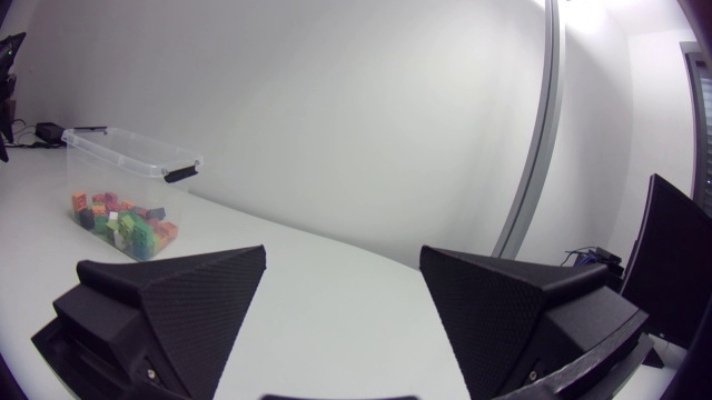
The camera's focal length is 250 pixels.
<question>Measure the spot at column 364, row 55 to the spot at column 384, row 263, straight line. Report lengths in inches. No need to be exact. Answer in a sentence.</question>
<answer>The vector from the spot at column 364, row 55 to the spot at column 384, row 263 has a length of 24 in.</answer>
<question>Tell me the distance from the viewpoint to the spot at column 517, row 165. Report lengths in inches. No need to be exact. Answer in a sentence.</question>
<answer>The spot at column 517, row 165 sits 30 in from the camera.</answer>
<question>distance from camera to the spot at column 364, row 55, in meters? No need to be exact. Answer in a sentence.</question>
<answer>The camera sees the spot at column 364, row 55 at a depth of 0.66 m.</answer>
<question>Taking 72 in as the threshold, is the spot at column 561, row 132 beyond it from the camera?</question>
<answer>no</answer>
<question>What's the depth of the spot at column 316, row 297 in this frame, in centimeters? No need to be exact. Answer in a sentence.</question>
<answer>Measured from the camera, the spot at column 316, row 297 is 43 cm away.</answer>
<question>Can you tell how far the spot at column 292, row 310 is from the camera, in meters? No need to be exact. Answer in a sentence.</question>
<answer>From the lens, the spot at column 292, row 310 is about 0.37 m away.</answer>
